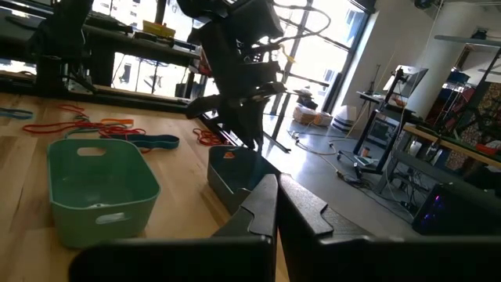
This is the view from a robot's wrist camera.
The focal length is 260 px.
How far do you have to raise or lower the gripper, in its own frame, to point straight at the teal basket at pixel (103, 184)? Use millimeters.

down: 128

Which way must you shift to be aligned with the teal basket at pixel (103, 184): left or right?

left

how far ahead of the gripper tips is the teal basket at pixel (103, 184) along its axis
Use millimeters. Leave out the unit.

219

